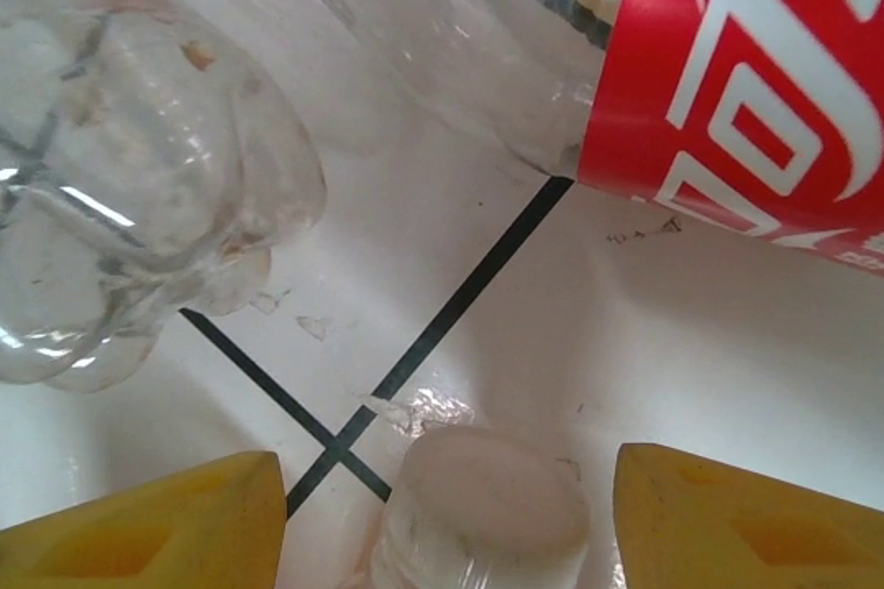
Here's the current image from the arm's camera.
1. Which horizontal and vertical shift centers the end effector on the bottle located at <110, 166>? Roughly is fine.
Pointing the fingers straight at the bottle located at <110, 166> calls for a shift of 0.04 metres left and 0.05 metres up.
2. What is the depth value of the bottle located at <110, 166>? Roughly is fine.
The bottle located at <110, 166> sits 0.08 metres from the camera.
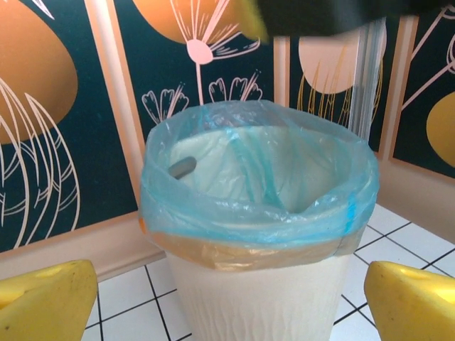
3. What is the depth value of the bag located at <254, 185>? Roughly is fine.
The bag located at <254, 185> sits 0.48 metres from the camera.
